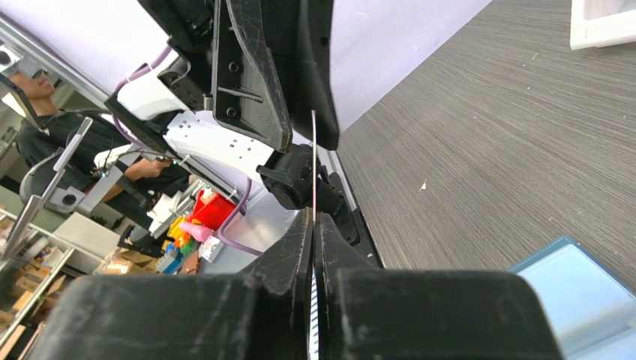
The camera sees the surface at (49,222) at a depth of 3.62 metres.
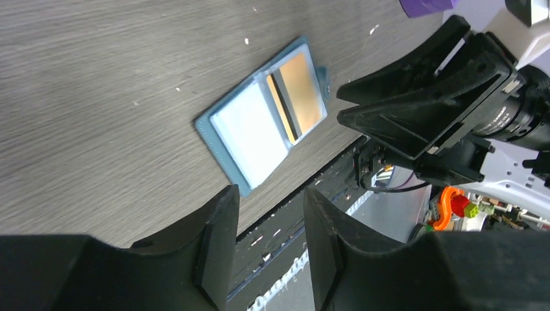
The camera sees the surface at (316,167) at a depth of 0.39 metres.
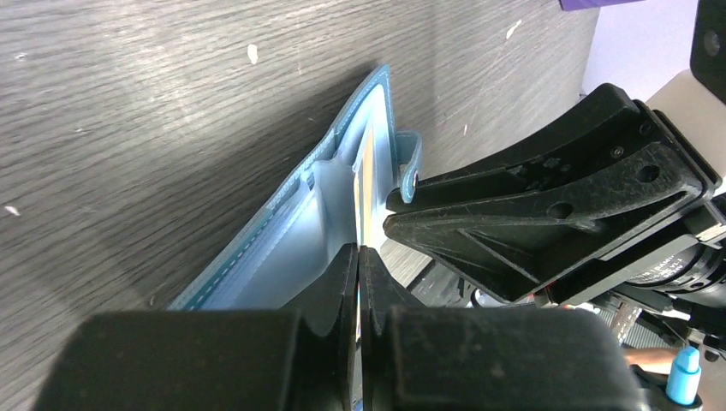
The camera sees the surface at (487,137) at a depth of 0.31 metres.
